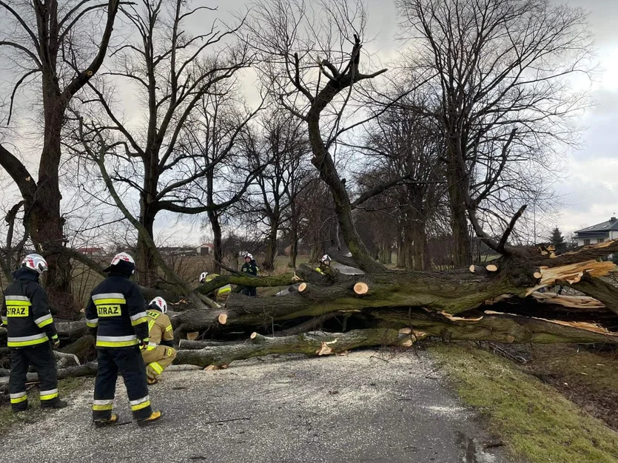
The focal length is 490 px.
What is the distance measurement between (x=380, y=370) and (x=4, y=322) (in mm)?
4532

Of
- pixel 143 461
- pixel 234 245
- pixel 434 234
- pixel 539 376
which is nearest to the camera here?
pixel 143 461

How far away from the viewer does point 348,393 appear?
5.63m

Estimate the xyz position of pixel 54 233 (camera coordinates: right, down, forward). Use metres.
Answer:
(-5.70, 0.04, 10.82)

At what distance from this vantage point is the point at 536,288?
7589 millimetres

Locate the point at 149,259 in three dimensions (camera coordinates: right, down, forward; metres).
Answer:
(-4.69, 0.81, 14.23)

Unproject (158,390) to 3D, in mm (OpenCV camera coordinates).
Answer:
(-1826, 1919, 5886)

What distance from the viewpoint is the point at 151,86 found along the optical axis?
17287 millimetres

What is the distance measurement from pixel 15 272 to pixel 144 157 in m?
12.7

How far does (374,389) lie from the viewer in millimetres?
5755

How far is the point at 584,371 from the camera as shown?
25.1 feet

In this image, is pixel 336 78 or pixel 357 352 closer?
pixel 357 352

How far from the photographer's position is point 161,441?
428 cm

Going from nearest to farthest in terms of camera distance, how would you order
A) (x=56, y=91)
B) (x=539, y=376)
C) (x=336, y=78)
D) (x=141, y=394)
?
(x=141, y=394) < (x=539, y=376) < (x=336, y=78) < (x=56, y=91)

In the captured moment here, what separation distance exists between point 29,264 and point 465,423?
4824 mm

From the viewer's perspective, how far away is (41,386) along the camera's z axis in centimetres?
526

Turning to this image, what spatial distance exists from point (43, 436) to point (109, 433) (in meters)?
0.63

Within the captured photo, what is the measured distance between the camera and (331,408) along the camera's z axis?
5.13 metres

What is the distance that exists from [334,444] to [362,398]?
4.34 feet

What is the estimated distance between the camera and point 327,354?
7.61 metres

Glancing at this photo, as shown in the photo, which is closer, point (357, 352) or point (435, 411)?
point (435, 411)

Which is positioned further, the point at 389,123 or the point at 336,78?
the point at 389,123

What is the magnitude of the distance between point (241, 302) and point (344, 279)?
1.77 m
